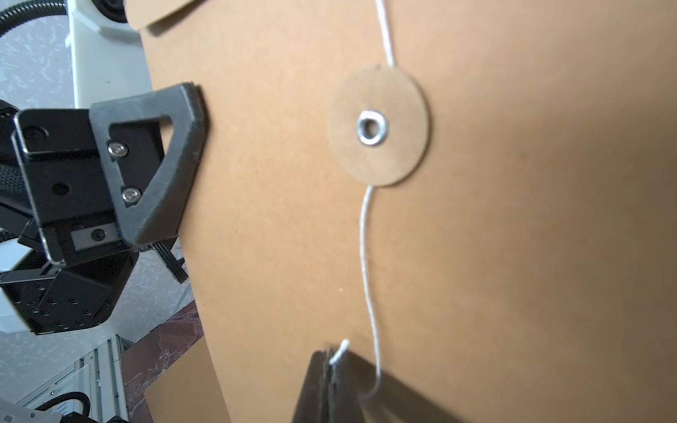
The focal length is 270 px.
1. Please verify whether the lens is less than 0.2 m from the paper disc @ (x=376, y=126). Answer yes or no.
Yes
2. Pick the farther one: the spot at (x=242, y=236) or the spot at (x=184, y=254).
The spot at (x=184, y=254)
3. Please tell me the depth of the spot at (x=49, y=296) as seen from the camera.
0.191 m
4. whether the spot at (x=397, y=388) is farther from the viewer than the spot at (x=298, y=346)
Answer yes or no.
No
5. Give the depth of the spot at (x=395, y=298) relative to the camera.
0.075 m
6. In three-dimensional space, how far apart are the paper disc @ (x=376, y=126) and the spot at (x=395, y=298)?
0.042 m
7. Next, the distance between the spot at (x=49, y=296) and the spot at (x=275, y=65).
0.245 m
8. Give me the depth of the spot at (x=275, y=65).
0.074 m
